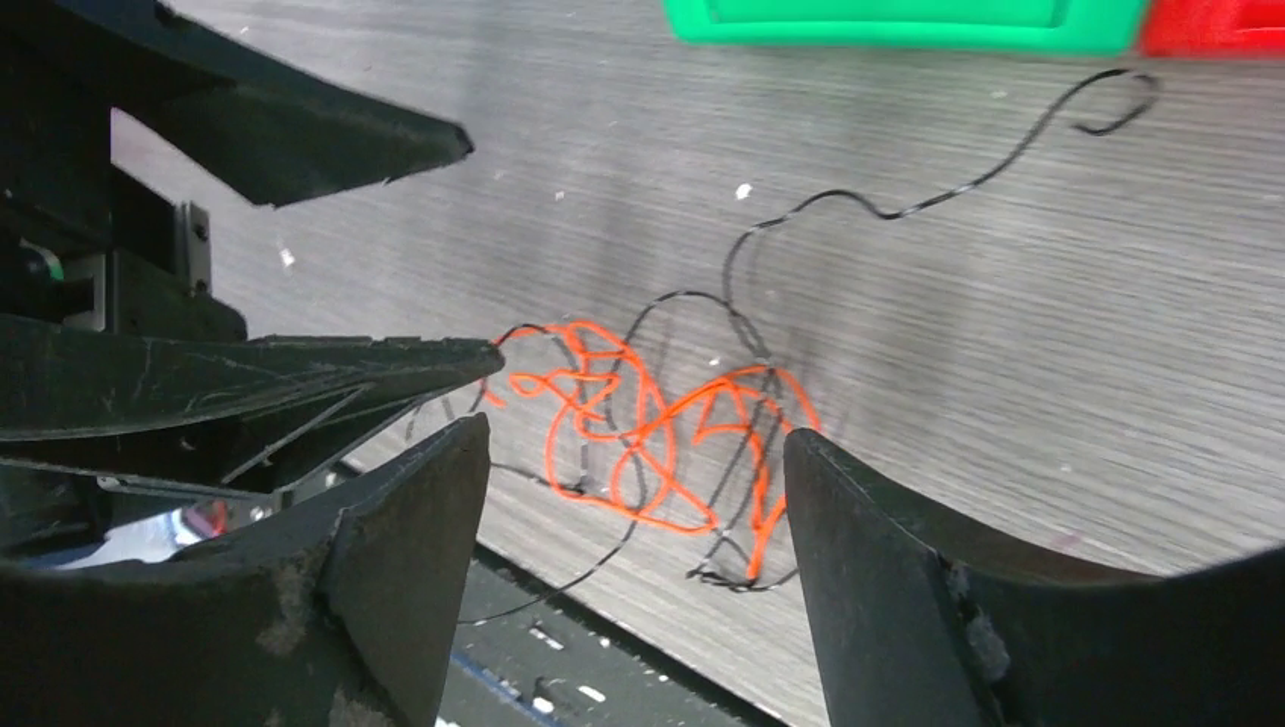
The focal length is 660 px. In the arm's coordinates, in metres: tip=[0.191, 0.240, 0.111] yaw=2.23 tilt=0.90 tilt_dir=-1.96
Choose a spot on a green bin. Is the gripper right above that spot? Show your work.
Green bin: at (1023, 31)
Going straight down, the gripper lands at: (785, 382)
Offset right in the picture ≈ 0.068 m
Offset up in the picture ≈ 0.096 m
Picture right, in the arm's axes = (cos(yaw), sin(yaw)) = (cos(2.23), sin(2.23)) = (-0.612, 0.790)
Picture up, in the arm's axes = (-sin(yaw), cos(yaw)) = (-0.790, -0.612)
Move = offset right · picture right + offset up · picture up = 0.068 · (-0.612, 0.790) + 0.096 · (-0.790, -0.612) = (-0.117, -0.005) m
New position = tip + move = (0.191, 0.240) + (-0.117, -0.005) = (0.074, 0.235) m
Length of the move = √((-0.117)² + (-0.005)²) = 0.117 m
Lined up (within 0.02 m)? 0.117 ≥ 0.02, so no
